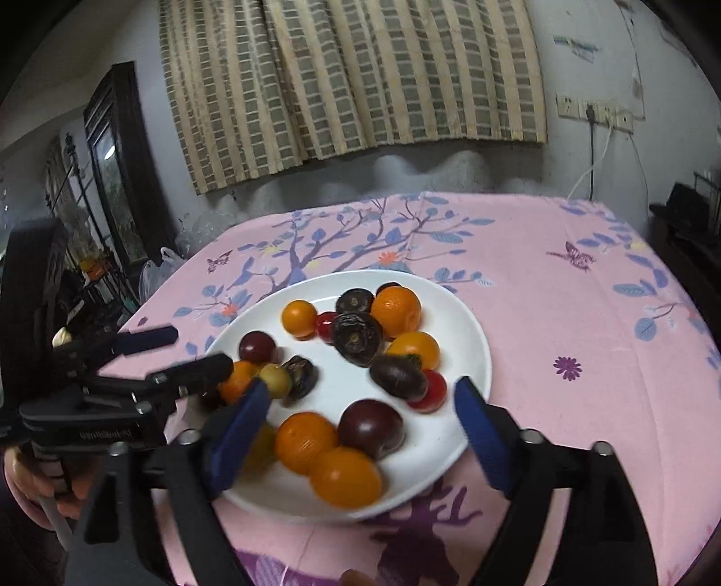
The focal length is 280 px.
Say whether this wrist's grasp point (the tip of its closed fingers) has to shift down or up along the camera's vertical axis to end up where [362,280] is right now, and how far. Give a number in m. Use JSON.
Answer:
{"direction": "up", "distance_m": 0.066}

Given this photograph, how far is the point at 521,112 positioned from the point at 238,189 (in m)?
1.159

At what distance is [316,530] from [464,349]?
0.171m

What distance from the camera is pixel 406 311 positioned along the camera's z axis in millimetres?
230

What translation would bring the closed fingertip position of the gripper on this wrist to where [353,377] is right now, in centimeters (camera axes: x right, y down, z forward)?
(-0.8, 2.3, 10.1)

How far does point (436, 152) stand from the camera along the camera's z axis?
808 millimetres

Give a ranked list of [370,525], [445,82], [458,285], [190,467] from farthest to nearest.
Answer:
[445,82] > [458,285] > [370,525] > [190,467]

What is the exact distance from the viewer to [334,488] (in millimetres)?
120

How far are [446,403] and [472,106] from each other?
0.755m

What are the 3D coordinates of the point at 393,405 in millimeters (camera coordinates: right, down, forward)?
(23, 74, 200)

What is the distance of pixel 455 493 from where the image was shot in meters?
0.138

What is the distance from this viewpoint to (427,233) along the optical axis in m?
0.400

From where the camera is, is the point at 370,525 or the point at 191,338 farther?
the point at 191,338

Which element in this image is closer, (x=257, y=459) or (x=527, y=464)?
(x=527, y=464)

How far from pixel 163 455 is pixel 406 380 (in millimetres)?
135

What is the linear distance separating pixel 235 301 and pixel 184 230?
54.54 inches

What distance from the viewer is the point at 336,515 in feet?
0.378

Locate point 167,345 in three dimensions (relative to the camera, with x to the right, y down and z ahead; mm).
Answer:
(-164, 32, 190)

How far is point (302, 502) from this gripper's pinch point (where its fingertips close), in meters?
0.093

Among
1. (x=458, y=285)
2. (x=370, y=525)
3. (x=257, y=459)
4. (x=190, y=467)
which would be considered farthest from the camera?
(x=458, y=285)

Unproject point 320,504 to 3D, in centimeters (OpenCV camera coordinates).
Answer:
(-2.5, 11.7, 13.4)

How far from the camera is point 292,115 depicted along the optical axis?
71.0 centimetres

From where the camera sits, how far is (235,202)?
3.764 ft

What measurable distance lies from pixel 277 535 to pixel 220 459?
0.129m

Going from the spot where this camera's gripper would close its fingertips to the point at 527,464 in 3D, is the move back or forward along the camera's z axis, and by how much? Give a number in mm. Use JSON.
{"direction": "back", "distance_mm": 68}

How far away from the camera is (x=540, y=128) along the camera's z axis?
1.782 ft
